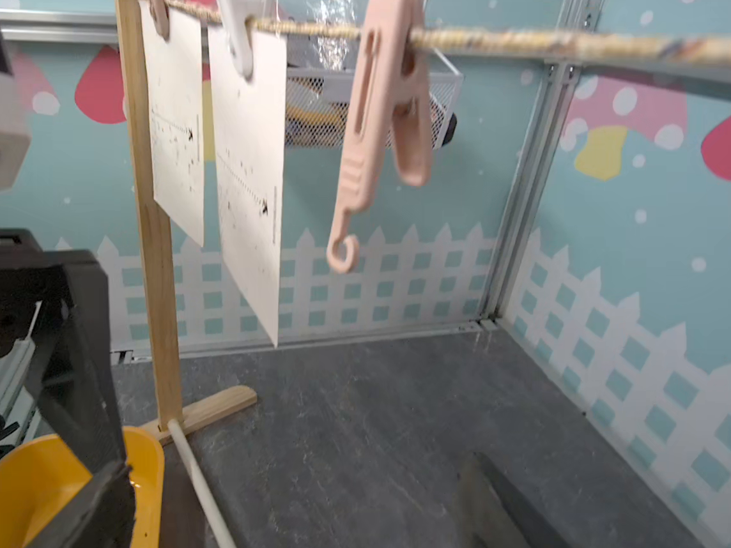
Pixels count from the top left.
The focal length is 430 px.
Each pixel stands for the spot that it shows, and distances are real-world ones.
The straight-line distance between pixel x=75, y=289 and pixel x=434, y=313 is seventy-three centimetres.
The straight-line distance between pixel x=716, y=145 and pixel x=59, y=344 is sixty-three centimetres.
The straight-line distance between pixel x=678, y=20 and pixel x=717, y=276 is twenty-seven centimetres.
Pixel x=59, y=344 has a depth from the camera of sixteen centimetres.
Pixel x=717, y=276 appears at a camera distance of fifty-four centimetres.
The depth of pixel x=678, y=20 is fifty-five centimetres.
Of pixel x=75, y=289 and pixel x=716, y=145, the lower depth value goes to pixel x=75, y=289.
